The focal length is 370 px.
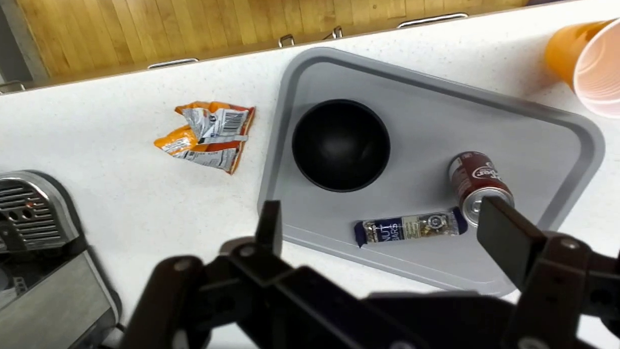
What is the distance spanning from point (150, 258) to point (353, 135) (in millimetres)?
456

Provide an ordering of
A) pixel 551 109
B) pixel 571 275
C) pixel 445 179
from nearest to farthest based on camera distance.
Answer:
pixel 571 275 → pixel 551 109 → pixel 445 179

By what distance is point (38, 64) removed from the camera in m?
1.56

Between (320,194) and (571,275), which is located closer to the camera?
(571,275)

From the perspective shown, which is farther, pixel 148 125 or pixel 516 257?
pixel 148 125

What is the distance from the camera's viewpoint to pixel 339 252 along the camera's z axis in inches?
22.97

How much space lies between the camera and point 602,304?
109 millimetres

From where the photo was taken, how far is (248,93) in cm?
51.5

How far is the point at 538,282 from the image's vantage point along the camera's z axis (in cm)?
8.9

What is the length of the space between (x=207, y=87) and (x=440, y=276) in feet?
1.49

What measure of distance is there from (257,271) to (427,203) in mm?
469

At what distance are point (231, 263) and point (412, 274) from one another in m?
0.52

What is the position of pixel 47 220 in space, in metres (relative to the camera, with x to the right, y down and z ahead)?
(-0.452, 0.078, 0.636)

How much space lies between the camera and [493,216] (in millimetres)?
148

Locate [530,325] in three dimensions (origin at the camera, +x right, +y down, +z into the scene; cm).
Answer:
(4.5, 3.0, 7.4)

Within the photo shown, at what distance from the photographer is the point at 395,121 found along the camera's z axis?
1.612 feet

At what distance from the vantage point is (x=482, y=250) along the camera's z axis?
550 millimetres

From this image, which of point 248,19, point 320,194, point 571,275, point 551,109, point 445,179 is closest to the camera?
point 571,275

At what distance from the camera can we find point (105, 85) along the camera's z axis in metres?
0.55

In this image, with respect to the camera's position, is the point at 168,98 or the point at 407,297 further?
the point at 168,98

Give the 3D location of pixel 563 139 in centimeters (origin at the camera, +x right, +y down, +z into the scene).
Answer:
(32.0, -4.4, 46.1)

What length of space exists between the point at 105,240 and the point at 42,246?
0.329 feet

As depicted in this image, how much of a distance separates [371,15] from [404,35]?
2.888 feet
